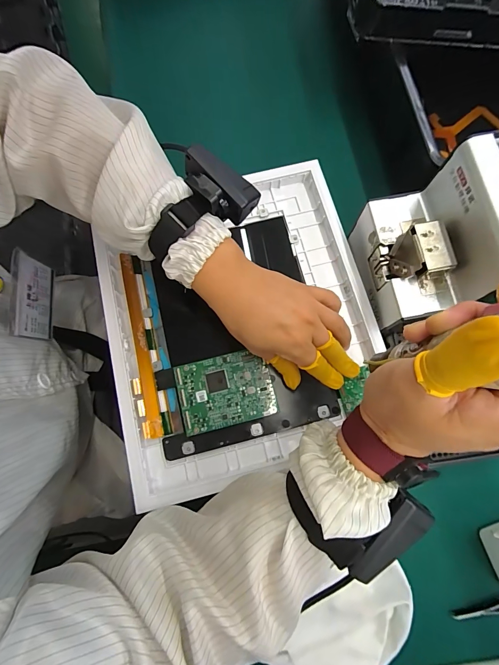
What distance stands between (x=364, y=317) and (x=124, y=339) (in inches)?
9.93

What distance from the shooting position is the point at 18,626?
18.5cm

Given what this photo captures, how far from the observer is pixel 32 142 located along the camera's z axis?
0.239 m

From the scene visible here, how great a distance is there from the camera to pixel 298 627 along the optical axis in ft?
0.984

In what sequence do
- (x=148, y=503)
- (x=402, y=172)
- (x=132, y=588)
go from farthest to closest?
1. (x=402, y=172)
2. (x=148, y=503)
3. (x=132, y=588)

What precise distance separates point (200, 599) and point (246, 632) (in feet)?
0.118

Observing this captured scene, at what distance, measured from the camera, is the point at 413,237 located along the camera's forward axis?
0.284 m

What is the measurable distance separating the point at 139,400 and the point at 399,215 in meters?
0.313

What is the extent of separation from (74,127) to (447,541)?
0.495 meters

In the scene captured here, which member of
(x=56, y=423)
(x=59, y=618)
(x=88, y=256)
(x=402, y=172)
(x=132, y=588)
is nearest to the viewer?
(x=59, y=618)

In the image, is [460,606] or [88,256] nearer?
[460,606]

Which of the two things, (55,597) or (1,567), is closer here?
(55,597)

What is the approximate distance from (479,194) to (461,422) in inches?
7.67

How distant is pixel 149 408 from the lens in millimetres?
317

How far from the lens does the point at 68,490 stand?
472mm

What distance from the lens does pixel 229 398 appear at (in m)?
0.321

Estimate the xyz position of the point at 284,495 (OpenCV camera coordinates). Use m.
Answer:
(0.025, 0.119, 0.232)

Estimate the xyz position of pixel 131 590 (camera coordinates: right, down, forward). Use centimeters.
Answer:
(-8.2, 18.0, 22.2)

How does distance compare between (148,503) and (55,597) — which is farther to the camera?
(148,503)

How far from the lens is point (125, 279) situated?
13.86 inches

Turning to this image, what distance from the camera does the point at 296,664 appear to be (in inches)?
11.27

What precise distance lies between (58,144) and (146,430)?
248 mm

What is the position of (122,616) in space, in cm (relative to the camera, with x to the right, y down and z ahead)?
(-8.2, 18.3, 20.6)
